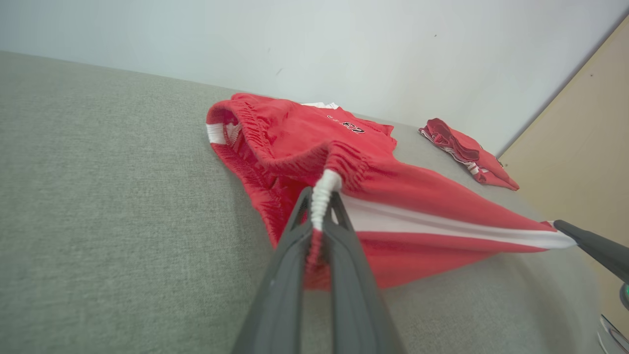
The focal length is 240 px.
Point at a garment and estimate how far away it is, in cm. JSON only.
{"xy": [455, 143], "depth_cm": 47.4}
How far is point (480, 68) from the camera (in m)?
0.761
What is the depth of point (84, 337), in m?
0.100
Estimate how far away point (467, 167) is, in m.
0.445
